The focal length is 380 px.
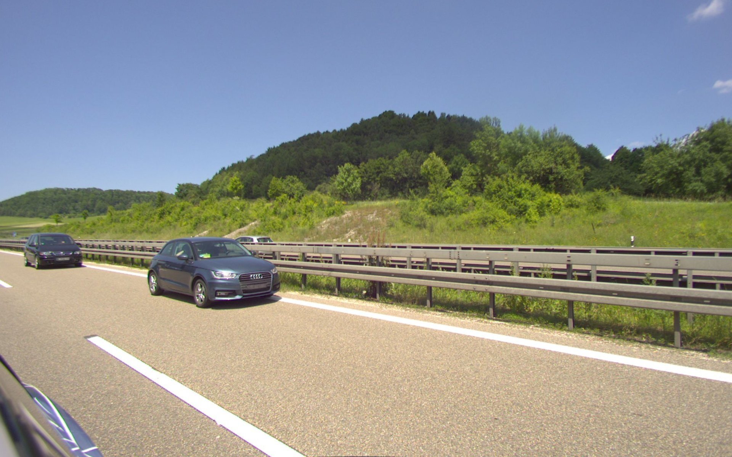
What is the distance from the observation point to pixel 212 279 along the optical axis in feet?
25.7

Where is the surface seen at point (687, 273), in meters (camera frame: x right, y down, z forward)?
(5.36, 0.74, 6.23)

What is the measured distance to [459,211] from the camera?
37505 mm

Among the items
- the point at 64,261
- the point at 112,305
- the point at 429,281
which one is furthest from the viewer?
the point at 64,261

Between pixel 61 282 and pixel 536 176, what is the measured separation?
49.1 metres

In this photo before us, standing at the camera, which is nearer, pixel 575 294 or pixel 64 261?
pixel 575 294

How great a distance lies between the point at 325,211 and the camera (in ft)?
164

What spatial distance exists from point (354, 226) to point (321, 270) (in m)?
34.4

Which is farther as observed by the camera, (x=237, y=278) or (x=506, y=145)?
(x=506, y=145)

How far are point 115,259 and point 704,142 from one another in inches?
2235

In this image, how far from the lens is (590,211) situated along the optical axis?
28743 mm

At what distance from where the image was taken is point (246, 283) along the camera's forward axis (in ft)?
27.1

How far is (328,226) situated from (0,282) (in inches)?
1414

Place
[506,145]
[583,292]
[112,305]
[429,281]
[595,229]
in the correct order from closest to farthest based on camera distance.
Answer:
1. [583,292]
2. [429,281]
3. [112,305]
4. [595,229]
5. [506,145]

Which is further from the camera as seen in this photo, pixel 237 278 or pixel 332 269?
pixel 332 269

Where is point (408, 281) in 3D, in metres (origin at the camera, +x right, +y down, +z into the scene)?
(0.98, 1.06, 7.70)

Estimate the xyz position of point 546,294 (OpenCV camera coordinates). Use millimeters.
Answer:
(2915, 1022, 5965)

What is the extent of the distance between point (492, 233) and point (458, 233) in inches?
121

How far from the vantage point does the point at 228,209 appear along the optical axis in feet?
228

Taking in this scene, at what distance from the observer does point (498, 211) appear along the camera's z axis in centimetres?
3236

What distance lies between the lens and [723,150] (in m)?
42.0

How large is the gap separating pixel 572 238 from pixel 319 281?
21.8 m

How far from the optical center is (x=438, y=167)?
42.3 meters
